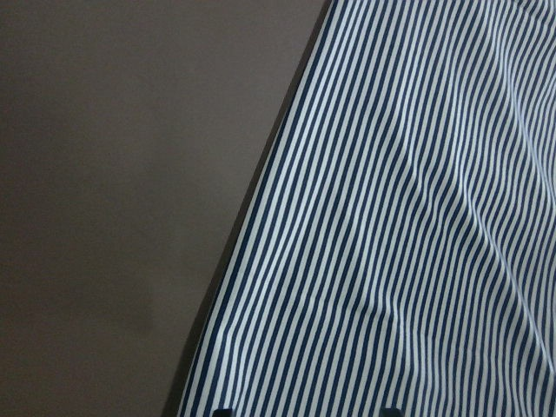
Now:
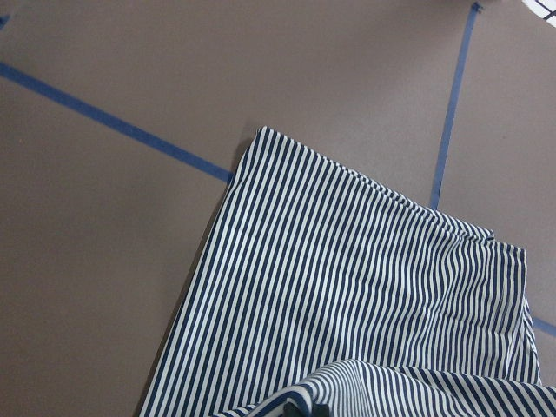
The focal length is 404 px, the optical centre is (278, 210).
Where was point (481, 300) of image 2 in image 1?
out of view
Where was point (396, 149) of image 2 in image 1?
out of view
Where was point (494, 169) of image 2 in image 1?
out of view
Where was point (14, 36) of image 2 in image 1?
out of view
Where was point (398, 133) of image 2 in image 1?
out of view
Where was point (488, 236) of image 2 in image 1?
out of view
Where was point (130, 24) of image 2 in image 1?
out of view
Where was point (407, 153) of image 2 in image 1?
out of view
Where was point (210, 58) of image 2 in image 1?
out of view
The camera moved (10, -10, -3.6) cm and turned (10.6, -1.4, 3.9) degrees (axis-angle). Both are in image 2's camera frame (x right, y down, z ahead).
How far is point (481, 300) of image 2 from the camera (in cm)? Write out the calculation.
Same point in image 1: out of view, so can't triangulate
Depth by eye ≈ 37.9 cm
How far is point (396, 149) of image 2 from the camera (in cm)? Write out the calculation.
Same point in image 1: out of view, so can't triangulate
Depth by eye ≈ 40.0 cm
